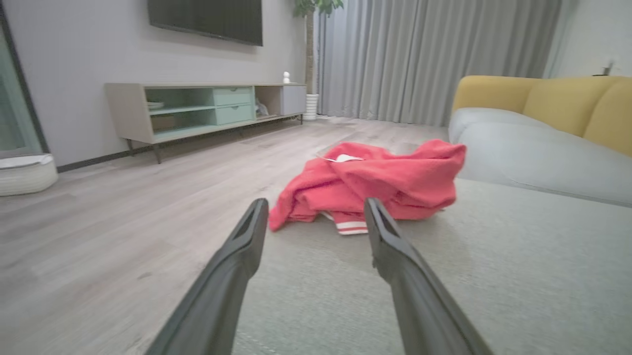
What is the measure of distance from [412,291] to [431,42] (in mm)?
3945

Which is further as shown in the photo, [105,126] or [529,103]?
[529,103]

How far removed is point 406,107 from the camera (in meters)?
3.543

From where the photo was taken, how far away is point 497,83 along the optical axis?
231.6 cm

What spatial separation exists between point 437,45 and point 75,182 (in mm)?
3941

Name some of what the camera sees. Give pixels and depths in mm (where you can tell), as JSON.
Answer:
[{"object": "low TV cabinet", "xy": [198, 106], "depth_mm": 1897}, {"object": "garment", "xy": [375, 183], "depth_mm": 271}, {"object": "white basket", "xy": [24, 172]}]

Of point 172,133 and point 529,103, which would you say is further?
point 529,103

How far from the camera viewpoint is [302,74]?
3494mm

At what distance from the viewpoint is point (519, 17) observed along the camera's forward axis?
2670 mm

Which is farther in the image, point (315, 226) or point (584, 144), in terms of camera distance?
point (584, 144)

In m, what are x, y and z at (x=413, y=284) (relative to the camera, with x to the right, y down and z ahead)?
(0.026, 0.026, 0.065)

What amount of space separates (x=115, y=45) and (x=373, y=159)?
6.649 ft

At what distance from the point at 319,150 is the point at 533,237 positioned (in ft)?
5.966

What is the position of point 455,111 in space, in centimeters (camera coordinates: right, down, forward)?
(141.6, -77.6, 240.5)

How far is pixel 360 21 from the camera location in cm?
340.1

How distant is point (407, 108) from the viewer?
3.546 meters

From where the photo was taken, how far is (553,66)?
8.215ft

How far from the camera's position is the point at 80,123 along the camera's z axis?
4.750ft
